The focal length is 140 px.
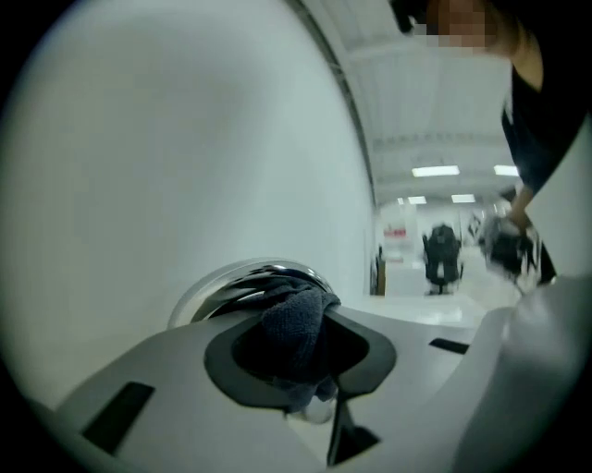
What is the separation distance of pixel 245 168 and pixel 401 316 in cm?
64.7

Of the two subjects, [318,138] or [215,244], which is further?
[318,138]

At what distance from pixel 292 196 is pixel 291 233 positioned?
0.230ft

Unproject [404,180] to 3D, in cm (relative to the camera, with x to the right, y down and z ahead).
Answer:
(354.7, -182.8, 370.5)

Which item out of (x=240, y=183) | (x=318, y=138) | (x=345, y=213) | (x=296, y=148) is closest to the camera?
(x=240, y=183)

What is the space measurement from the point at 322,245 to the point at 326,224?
0.232 ft

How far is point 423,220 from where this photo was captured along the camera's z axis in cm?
356.7

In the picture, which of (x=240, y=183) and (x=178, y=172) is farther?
(x=240, y=183)

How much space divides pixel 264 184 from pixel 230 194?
0.060 metres

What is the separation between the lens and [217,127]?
0.409 ft

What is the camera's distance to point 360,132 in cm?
193.9

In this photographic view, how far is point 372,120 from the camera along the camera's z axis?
5.707 ft

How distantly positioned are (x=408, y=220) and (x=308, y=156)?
0.922 m

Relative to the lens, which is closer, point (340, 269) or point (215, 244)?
point (215, 244)

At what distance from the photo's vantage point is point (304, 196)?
0.957 ft

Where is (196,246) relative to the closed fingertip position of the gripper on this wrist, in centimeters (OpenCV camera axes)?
(-10.0, -4.4, 0.3)

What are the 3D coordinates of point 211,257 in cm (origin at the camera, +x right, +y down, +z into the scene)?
(-8.4, 2.1, 12.5)

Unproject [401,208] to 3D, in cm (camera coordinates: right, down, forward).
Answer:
(76.3, -20.3, 85.7)

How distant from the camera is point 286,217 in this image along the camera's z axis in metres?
0.234

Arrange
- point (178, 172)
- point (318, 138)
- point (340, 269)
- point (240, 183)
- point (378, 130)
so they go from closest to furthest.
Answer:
1. point (178, 172)
2. point (240, 183)
3. point (318, 138)
4. point (340, 269)
5. point (378, 130)

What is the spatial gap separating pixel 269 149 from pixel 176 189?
0.518 feet

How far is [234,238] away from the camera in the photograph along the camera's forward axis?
0.149 metres

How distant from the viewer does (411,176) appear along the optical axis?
338.5 cm

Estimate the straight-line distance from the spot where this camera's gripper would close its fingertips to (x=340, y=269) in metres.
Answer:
0.425

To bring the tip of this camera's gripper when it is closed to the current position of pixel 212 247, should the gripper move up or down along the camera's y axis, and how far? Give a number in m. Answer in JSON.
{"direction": "up", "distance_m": 0.043}

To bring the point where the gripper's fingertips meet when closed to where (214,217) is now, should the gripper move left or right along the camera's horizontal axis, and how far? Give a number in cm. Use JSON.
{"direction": "left", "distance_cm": 9.1}

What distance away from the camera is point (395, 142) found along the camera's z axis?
6.998 feet
